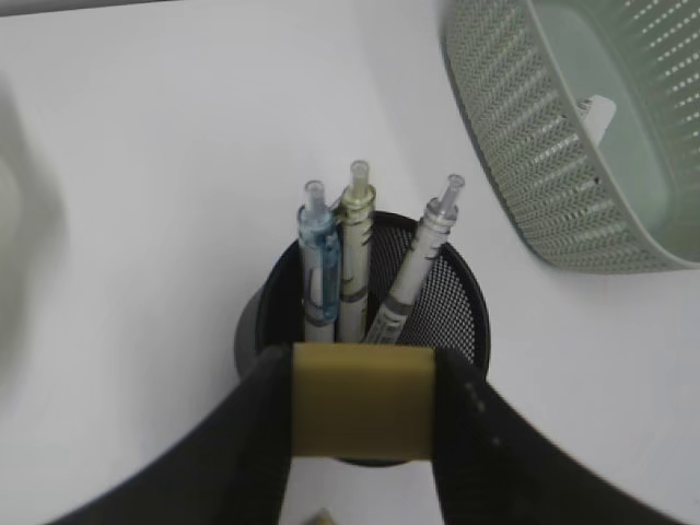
**Question:** Distance from camera to the spot at <361, 401>: does it exceed 10 inches? Reply YES or NO.
**Answer:** NO

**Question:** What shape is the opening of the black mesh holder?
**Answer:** Round

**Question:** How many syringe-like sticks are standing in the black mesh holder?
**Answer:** There are three syringe-like sticks in the holder.

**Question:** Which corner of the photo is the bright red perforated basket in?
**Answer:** The perforated basket in the top right corner is pale green, not bright red.

**Question:** Is the point at <478, 221> nearer to the camera than the point at <365, 384>, or the other way round?
**Answer:** the point at <365, 384>

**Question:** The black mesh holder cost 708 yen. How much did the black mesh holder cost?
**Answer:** The black mesh holder cost 708 yen.

